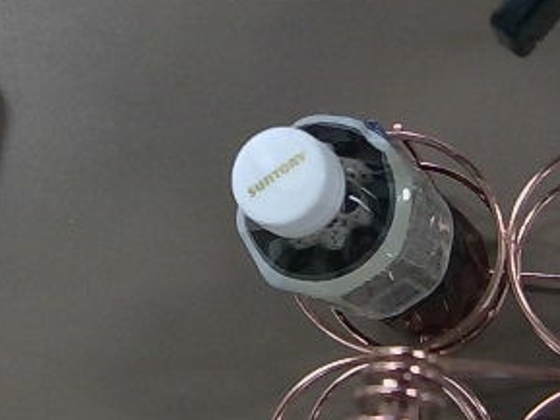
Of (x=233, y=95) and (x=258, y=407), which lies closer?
(x=258, y=407)

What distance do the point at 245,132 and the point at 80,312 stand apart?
0.131 metres

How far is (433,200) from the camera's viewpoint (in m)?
0.345

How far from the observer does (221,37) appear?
1.659 ft

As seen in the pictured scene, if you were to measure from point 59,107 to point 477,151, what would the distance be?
23.5 centimetres

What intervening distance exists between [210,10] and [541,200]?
211 mm

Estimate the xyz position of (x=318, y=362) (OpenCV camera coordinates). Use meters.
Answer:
(0.020, 0.077, 0.467)

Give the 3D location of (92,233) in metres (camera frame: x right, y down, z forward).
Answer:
(-0.103, 0.012, 0.497)

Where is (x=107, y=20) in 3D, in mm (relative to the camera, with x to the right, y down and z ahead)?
(-100, -110, 517)

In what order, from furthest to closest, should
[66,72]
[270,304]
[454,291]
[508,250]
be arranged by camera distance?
[66,72], [270,304], [508,250], [454,291]

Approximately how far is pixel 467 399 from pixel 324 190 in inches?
7.60

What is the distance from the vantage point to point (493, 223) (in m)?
0.465

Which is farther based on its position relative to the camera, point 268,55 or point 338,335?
point 268,55

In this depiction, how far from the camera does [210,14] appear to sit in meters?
0.509

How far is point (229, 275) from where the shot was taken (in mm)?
482

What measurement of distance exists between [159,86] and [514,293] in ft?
0.728

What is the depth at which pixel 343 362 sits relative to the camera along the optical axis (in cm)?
46.4

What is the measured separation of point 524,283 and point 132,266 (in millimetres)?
205

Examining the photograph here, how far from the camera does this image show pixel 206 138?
497 mm

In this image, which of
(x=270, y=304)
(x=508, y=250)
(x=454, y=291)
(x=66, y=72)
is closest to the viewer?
(x=454, y=291)

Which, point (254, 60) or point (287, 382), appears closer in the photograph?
point (287, 382)

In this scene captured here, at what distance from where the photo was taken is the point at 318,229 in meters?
0.291

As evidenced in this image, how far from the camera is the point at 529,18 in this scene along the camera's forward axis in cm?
20.0
